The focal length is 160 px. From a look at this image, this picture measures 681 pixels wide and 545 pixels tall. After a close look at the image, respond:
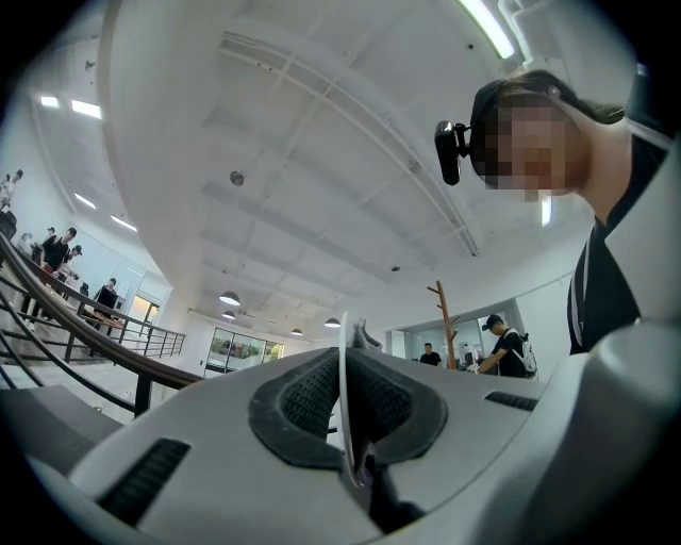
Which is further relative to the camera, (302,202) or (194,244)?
(194,244)

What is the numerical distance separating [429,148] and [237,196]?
10.853 feet

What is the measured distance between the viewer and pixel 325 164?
2.176 m

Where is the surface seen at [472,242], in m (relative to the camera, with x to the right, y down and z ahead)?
(2.820, -0.572, 2.844)

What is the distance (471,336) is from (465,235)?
11.266ft

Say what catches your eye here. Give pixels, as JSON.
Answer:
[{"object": "plate", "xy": [344, 394]}]

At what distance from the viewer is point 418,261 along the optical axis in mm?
3773

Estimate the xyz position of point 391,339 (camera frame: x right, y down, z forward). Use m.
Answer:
(1.648, 2.299, 4.897)

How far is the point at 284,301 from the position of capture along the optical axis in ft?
19.637

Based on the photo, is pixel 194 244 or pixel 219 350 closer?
pixel 194 244

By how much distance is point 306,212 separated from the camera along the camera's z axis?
301.3 centimetres

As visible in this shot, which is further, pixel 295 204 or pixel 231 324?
pixel 231 324

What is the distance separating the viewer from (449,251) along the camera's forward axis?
11.466 ft

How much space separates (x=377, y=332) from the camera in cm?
485.2

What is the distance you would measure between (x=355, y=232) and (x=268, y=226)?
192.1 centimetres

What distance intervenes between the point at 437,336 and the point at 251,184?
6.682 metres

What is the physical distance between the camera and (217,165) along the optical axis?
2.090 m

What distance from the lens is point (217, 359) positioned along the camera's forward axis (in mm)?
5077
